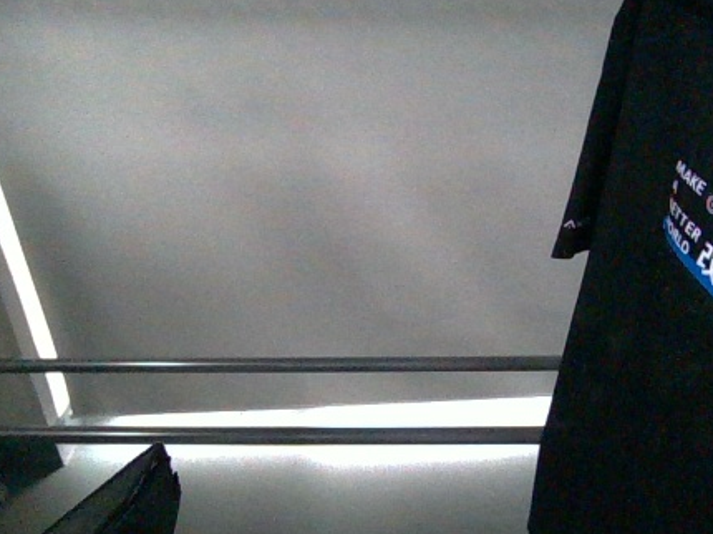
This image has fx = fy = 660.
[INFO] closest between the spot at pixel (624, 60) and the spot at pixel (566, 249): The spot at pixel (624, 60).
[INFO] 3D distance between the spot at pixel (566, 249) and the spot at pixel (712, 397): 8in.
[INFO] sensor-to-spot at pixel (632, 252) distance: 26in.
